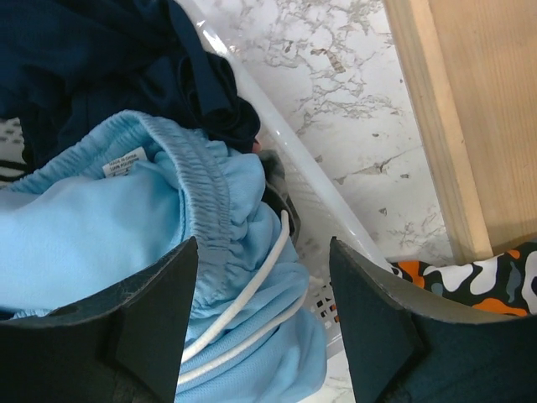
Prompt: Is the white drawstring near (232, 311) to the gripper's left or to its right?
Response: The white drawstring near (232, 311)? left.

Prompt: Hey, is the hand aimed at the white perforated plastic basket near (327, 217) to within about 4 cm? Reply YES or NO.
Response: NO

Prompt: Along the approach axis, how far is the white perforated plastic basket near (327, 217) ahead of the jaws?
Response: Approx. 0.088 m.

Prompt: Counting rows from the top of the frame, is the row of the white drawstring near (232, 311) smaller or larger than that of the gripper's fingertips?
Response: The row number is larger for the white drawstring near (232, 311).

